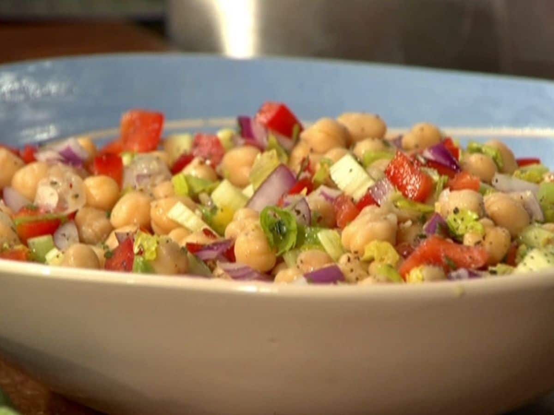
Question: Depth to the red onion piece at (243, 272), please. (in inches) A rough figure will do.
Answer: About 13 inches.

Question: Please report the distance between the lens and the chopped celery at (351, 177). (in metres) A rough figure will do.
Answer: About 0.36 metres.

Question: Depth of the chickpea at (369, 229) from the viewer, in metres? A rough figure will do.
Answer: About 0.32 metres.

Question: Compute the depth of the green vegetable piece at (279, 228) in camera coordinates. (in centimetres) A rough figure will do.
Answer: About 33 centimetres.

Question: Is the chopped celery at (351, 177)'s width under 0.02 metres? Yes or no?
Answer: Yes.

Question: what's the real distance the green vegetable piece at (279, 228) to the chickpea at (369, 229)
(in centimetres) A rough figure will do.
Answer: About 2 centimetres.

